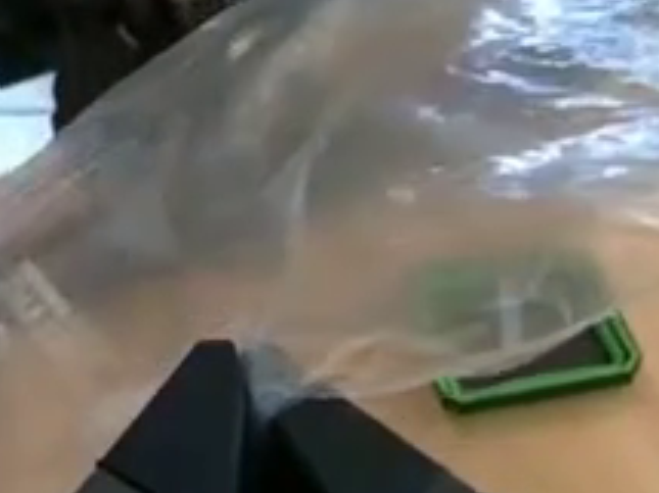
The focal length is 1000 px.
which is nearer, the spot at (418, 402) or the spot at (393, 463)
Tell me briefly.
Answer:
The spot at (393, 463) is closer.
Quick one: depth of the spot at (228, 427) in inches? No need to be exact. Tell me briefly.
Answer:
That's 3 inches.
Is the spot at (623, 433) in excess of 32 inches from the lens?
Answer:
Nope.
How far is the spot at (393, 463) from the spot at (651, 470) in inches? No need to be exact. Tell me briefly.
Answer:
Just about 21 inches.
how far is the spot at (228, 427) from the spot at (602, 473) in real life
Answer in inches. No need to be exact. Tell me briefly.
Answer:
It's about 20 inches.
